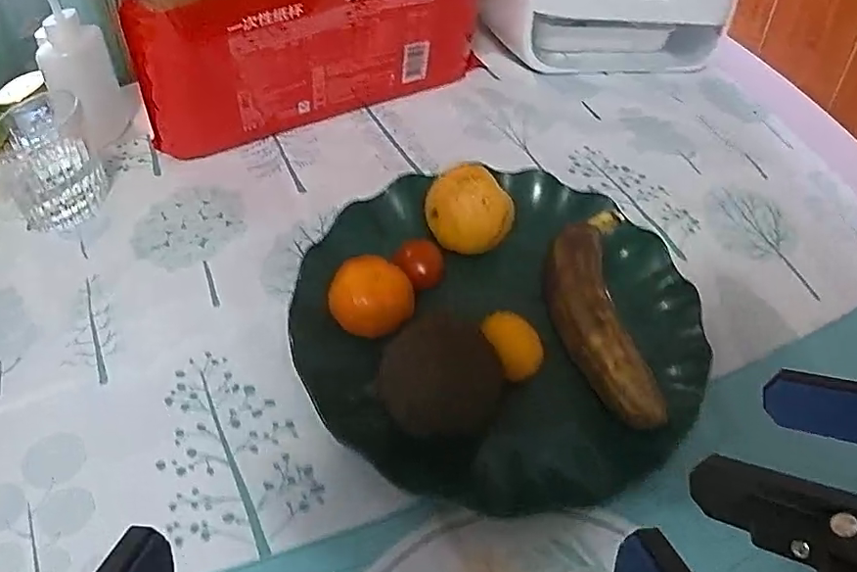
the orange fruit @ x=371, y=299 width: 5 cm
